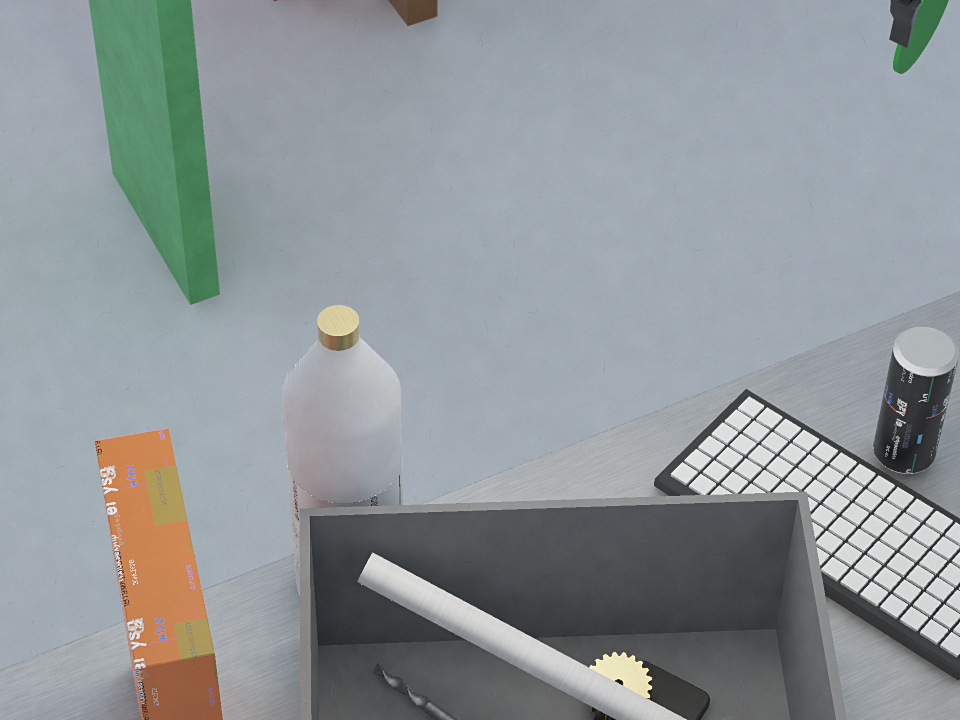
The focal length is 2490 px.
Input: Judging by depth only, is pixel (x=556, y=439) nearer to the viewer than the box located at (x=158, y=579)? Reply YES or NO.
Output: NO
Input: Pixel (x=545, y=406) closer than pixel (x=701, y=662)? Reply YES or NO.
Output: NO
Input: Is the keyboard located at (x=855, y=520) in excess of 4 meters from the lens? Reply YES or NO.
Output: NO
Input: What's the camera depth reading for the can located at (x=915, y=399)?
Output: 2.03 meters
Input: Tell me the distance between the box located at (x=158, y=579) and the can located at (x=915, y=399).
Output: 0.68 meters
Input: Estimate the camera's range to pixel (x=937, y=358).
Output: 2.01 meters
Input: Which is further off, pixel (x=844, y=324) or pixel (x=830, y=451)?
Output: pixel (x=844, y=324)
